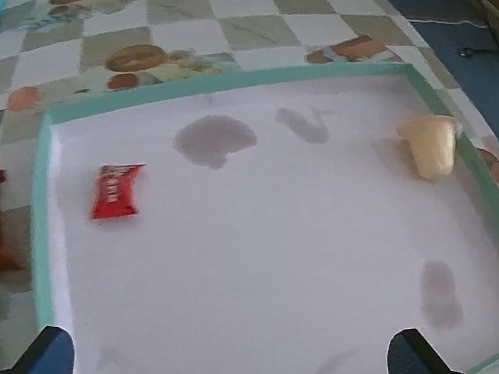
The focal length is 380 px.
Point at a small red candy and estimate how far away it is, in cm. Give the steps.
Position in the image: (113, 203)
Endpoints: (113, 217), (120, 165)
Size in the image = √((120 − 113)² + (217 − 165)²) = 52 px
Physical size ≈ 3.1 cm
Distance = focal length × physical size / size in the image = 380 × 3.1 / 52 = 22.7 cm
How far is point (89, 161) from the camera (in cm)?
24.0
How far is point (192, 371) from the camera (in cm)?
18.2
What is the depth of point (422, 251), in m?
0.22
